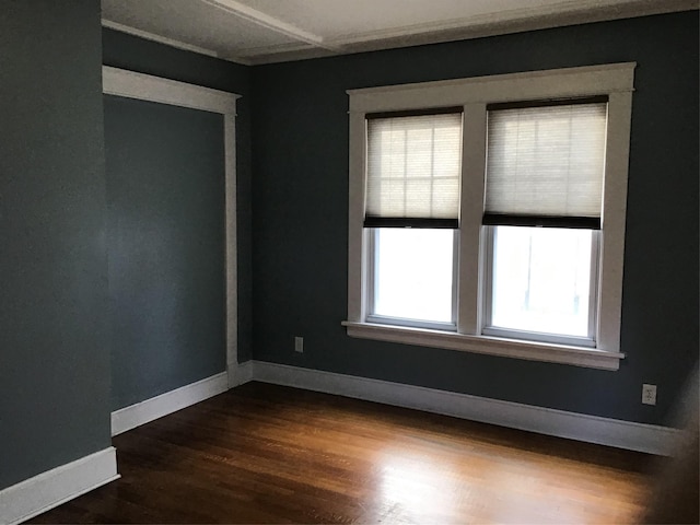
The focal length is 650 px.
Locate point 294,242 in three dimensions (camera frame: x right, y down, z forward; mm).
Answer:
(-418, -153, 4938)

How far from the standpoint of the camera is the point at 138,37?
13.4ft

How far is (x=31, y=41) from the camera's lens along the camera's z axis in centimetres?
288

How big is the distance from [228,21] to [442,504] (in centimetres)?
293

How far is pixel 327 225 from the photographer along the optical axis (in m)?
4.77

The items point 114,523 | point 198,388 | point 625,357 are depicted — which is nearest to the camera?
point 114,523

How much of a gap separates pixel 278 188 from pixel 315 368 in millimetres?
1391

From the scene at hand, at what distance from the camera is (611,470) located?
11.7 ft

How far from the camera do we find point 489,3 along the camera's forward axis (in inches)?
140

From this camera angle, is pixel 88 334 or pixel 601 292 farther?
pixel 601 292

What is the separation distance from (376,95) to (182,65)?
1335 millimetres

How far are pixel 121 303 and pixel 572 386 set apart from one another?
9.25 feet

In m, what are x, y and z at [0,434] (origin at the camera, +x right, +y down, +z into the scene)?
(-1.54, 0.76, 2.88)

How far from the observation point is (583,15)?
3705 mm

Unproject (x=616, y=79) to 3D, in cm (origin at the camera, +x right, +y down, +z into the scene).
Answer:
(151, -104, 371)

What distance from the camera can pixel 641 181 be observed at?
3711mm

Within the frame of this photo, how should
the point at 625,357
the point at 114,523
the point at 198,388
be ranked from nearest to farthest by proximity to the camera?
the point at 114,523
the point at 625,357
the point at 198,388

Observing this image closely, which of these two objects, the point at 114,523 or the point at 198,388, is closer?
the point at 114,523

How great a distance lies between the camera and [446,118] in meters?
4.26

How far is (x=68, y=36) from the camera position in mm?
3031

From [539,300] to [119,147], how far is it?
9.07 ft

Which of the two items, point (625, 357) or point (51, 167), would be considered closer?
point (51, 167)

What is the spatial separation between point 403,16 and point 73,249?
2.25 m
